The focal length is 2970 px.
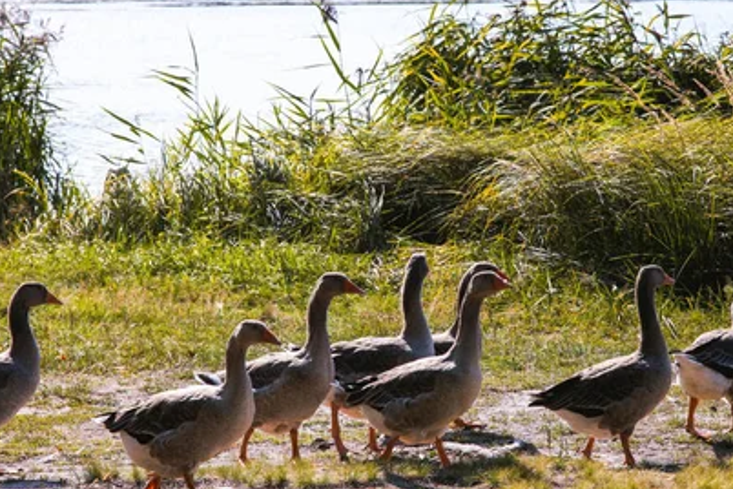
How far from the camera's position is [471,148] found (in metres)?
30.7

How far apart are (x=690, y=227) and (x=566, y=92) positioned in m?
7.07

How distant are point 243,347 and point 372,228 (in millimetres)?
15171

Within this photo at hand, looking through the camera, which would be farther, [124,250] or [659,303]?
[124,250]

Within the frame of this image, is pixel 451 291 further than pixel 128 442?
Yes

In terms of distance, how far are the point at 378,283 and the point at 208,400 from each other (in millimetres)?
12576

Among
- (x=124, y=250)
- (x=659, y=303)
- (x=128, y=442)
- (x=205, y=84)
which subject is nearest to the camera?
(x=128, y=442)

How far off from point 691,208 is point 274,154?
8.67m

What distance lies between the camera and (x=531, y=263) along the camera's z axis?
2720cm

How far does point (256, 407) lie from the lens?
16.4 m

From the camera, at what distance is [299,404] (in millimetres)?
16170

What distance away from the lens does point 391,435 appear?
16434 mm

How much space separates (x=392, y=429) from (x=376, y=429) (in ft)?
2.28

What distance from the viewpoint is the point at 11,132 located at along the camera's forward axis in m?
34.3

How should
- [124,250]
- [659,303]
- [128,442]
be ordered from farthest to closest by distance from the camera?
[124,250]
[659,303]
[128,442]

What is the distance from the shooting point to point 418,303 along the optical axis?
18748mm

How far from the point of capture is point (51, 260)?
29.2 metres

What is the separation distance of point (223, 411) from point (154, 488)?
20.0 inches

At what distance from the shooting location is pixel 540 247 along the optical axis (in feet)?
90.2

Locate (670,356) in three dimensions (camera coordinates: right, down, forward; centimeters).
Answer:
(186, 69, 1816)

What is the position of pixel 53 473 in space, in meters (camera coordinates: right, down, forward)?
(-1.68, 1.23, 15.91)

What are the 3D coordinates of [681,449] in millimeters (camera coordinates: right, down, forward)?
(1852, 1208, 17460)

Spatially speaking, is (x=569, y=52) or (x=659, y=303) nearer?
(x=659, y=303)
